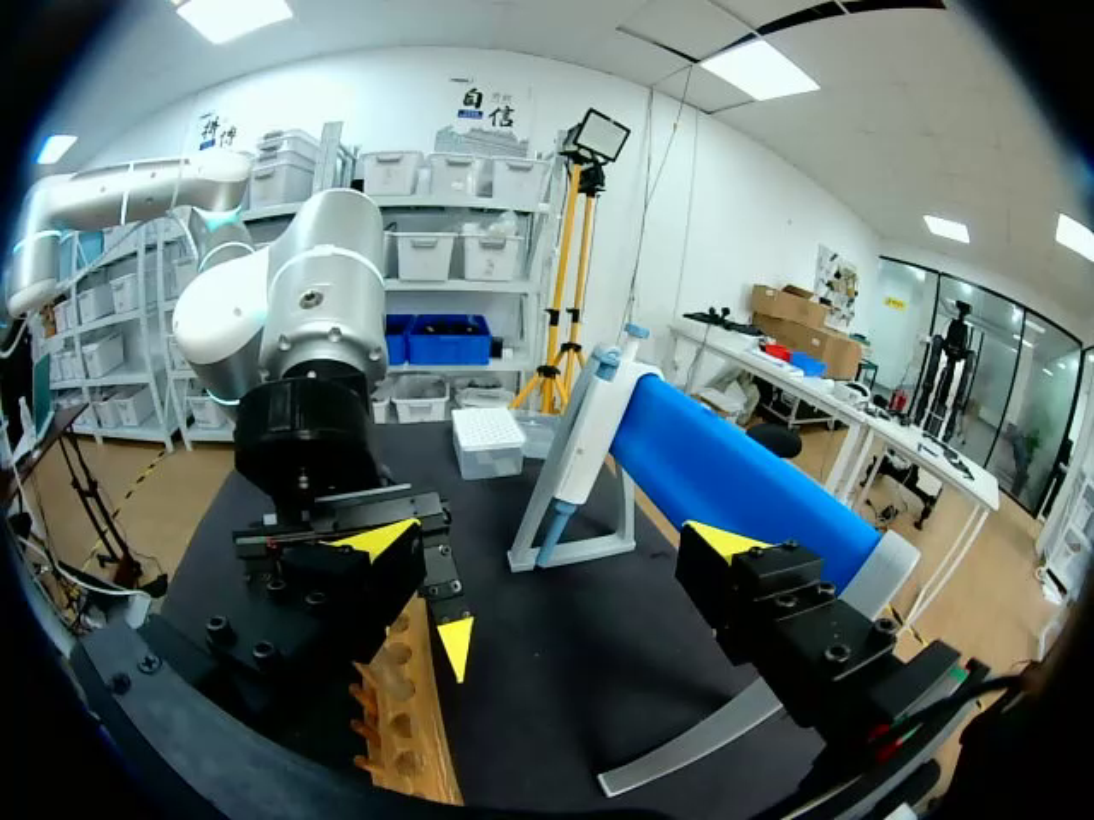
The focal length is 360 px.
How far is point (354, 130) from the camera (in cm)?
151.3
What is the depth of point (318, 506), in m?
0.158
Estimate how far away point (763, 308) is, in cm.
270.3
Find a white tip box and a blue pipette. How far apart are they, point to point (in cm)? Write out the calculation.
White tip box: pixel (491, 441), depth ≈ 55.4 cm
Blue pipette: pixel (592, 438), depth ≈ 26.2 cm
Offset across the image ≈ 13.1 cm
Depth offset = 55.4 - 26.2 = 29.2 cm
Straight-line distance = √(offset across the image² + depth offset²) = √(13.1² + 29.2²) = 32.0 cm
